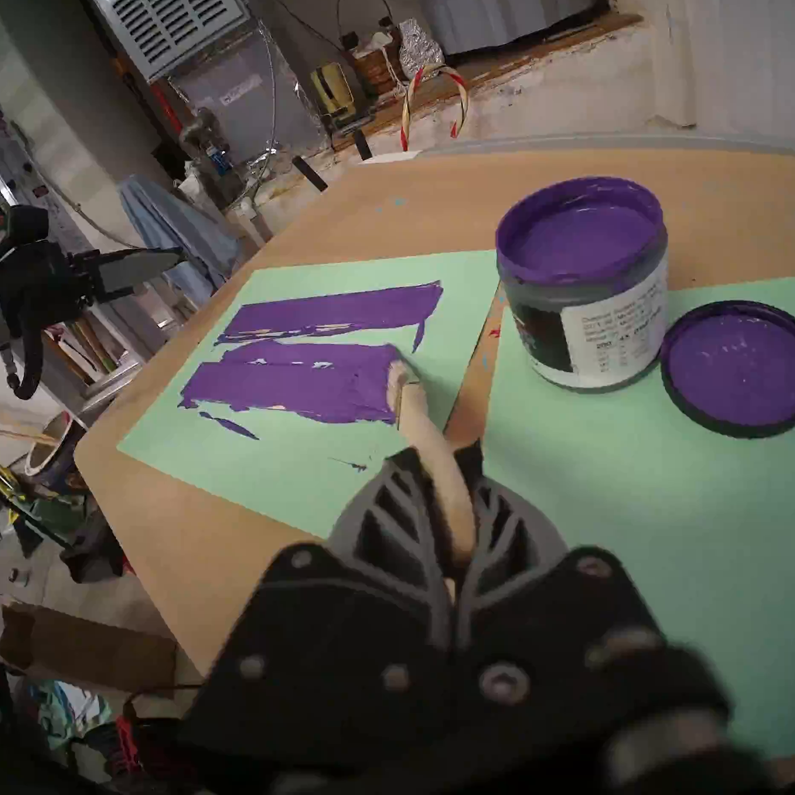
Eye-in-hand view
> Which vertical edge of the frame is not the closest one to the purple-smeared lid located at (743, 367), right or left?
Left.
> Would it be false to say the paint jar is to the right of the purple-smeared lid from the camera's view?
Yes.
